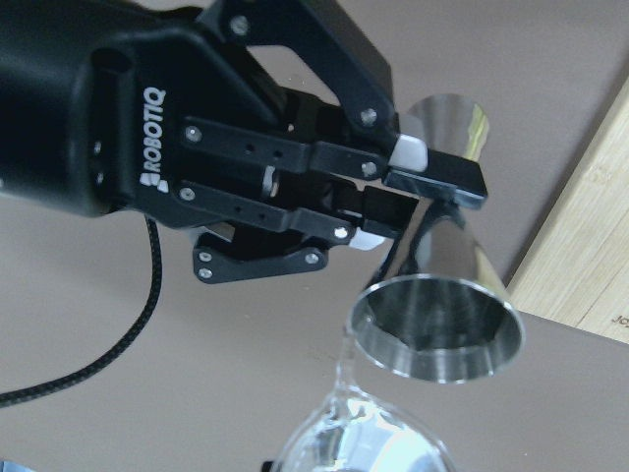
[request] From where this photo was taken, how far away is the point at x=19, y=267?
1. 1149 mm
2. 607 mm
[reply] 2
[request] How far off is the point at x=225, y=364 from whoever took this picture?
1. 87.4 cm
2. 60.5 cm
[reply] 2
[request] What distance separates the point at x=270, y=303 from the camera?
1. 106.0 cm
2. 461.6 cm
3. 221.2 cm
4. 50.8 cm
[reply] 4
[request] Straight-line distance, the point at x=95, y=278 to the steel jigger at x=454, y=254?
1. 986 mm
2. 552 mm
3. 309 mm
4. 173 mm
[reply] 2
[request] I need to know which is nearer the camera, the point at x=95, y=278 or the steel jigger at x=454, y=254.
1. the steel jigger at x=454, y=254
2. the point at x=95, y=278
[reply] 1
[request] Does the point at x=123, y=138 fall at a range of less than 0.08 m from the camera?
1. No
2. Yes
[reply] 1
